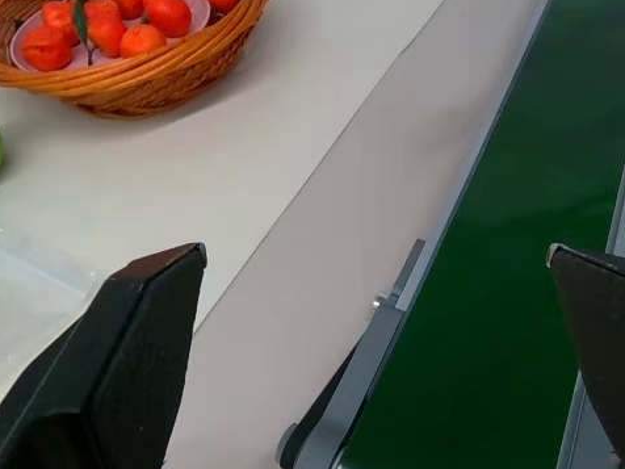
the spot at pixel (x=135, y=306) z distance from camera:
0.071 meters
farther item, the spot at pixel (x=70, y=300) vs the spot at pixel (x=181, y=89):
The spot at pixel (x=181, y=89)
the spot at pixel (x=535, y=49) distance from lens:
0.354 meters
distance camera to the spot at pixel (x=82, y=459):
0.061 meters
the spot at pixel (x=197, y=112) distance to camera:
0.452 meters
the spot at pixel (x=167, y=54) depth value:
0.381 meters
